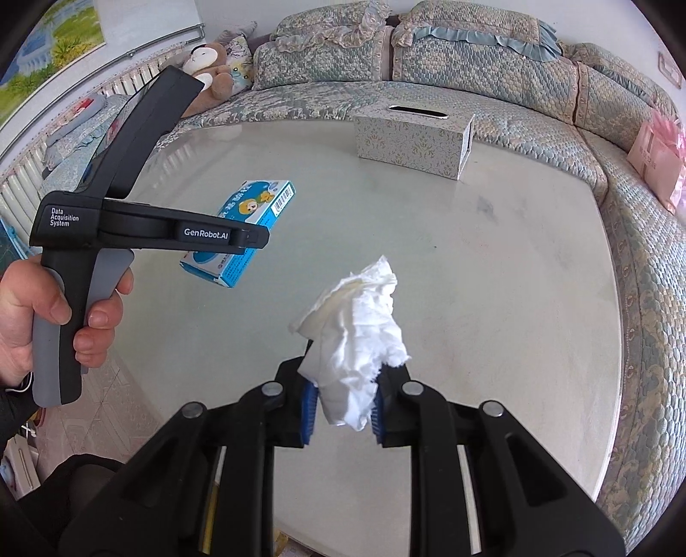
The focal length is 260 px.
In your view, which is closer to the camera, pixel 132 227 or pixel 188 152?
pixel 132 227

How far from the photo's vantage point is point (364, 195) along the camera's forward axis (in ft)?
1.231

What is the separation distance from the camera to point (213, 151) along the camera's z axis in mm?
600

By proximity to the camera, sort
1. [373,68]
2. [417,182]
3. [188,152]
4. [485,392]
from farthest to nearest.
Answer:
1. [373,68]
2. [188,152]
3. [417,182]
4. [485,392]

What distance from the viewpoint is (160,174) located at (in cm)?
60.6

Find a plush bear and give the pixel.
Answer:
[210,64]

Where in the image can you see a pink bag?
[656, 159]

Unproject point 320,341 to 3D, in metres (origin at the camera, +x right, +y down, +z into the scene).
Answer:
(-0.008, 0.022, 0.086)

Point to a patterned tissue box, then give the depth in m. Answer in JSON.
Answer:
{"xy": [414, 142], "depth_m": 0.365}

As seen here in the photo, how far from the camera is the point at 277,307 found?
28.0cm

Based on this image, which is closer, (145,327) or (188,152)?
(145,327)

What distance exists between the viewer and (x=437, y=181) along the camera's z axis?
1.243ft

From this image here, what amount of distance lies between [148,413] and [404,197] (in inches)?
17.58

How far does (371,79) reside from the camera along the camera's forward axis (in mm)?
1063

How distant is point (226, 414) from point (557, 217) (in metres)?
0.457

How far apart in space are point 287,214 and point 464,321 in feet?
0.915

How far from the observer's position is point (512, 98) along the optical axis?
31.40 inches

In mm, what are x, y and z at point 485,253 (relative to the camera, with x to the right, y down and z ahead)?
(171, -26, 284)

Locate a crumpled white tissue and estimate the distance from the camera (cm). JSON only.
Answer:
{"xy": [356, 339], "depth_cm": 8.3}

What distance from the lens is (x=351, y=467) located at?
17.5 centimetres

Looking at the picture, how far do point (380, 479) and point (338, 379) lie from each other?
0.164 m

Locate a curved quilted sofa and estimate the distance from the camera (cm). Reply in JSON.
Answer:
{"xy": [472, 69], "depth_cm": 80.8}
